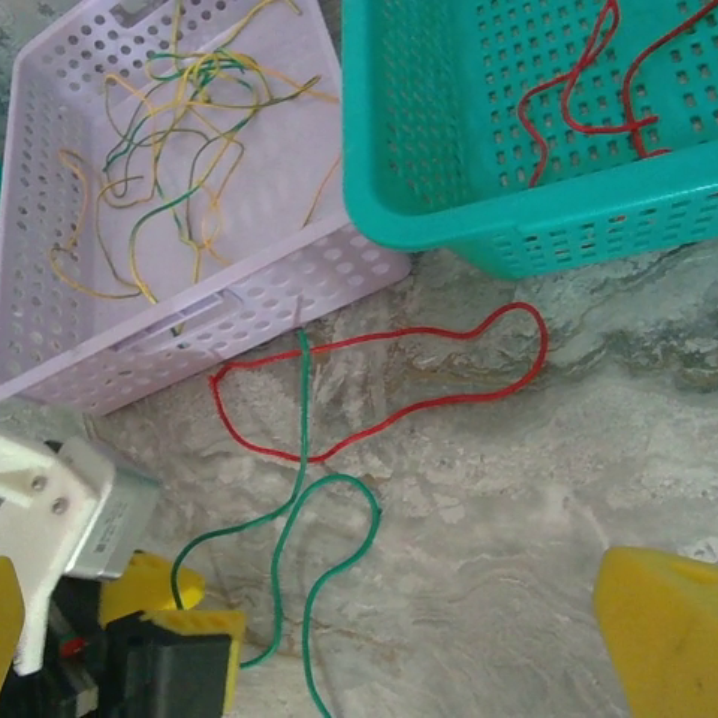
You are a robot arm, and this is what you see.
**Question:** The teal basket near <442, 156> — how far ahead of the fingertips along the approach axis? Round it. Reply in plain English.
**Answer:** Counting only the direction the gripper points, the teal basket near <442, 156> is ahead of the jaw tips by 0.24 meters.

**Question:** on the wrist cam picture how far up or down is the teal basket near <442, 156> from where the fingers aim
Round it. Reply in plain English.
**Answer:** In the gripper's frame, the teal basket near <442, 156> sits relative to its pointing line, up or down, at 0.04 meters up.

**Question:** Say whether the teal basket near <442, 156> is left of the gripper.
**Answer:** No.

